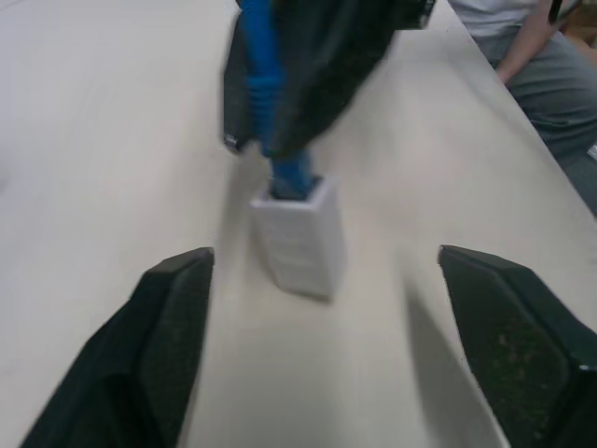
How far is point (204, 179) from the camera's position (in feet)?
0.54

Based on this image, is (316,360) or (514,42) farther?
(514,42)

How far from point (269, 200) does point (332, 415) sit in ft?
0.20

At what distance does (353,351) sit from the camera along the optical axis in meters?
0.11

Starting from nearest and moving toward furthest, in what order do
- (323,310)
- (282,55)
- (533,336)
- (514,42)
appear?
1. (533,336)
2. (282,55)
3. (323,310)
4. (514,42)

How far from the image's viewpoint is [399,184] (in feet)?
0.53

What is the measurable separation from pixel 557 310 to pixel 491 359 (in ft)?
0.06

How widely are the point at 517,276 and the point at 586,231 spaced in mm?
101

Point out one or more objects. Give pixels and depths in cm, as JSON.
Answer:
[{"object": "seated person", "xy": [541, 56], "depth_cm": 88.5}, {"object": "white coupler", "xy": [299, 238], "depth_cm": 10.6}]

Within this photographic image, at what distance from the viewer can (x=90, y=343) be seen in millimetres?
62

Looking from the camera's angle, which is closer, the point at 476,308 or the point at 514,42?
the point at 476,308

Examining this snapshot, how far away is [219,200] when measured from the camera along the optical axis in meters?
0.15

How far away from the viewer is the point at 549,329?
61 millimetres

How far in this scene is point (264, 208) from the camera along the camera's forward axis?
0.333 feet

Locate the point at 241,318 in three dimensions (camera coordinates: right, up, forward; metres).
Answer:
(-0.018, -0.029, 0.116)

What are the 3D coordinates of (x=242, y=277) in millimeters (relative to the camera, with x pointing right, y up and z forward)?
(-19, -18, 127)

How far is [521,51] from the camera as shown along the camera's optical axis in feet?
2.83

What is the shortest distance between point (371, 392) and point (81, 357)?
0.07 m
